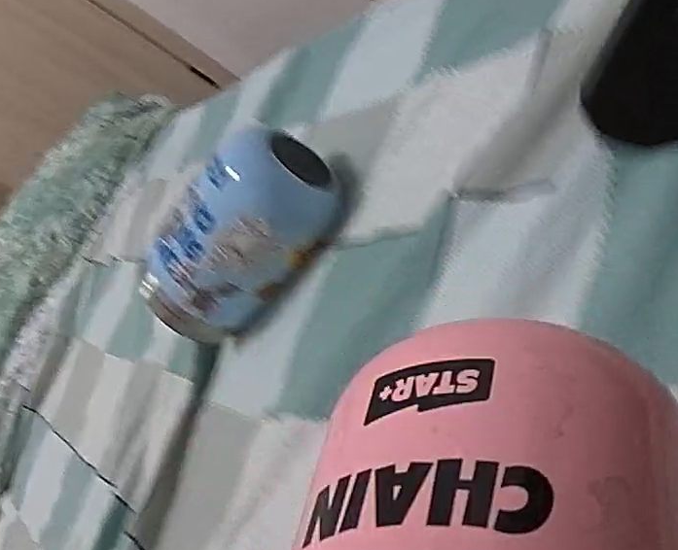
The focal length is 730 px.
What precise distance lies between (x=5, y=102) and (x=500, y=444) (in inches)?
90.80

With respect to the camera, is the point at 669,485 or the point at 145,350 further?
the point at 145,350

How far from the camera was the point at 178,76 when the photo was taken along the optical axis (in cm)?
238.6

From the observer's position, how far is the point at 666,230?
20.3 centimetres

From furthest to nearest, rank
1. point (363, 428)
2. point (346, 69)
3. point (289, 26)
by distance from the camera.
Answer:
point (289, 26) > point (346, 69) > point (363, 428)

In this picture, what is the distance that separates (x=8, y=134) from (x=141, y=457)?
1904mm

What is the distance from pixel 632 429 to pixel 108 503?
1.506 ft

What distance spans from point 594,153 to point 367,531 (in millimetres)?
186

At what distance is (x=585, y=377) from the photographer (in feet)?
0.38

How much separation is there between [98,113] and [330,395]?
97.5cm

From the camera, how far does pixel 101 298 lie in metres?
0.80

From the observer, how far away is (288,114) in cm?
54.2

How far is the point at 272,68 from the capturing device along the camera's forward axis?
645mm

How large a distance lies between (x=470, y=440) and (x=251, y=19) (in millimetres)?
2298

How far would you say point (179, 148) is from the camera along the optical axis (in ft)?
2.63

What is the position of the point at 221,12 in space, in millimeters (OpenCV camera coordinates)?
(-407, -861, 2246)

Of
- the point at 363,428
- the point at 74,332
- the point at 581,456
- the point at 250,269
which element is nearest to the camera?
the point at 581,456

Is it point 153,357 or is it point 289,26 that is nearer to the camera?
point 153,357

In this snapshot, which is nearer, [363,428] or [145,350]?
[363,428]

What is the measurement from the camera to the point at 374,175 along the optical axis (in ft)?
1.30

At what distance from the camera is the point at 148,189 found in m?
0.83

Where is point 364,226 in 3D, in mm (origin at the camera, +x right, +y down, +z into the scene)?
(13, -25, 378)

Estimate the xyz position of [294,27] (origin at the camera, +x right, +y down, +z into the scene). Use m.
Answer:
(-0.165, -0.782, 2.204)
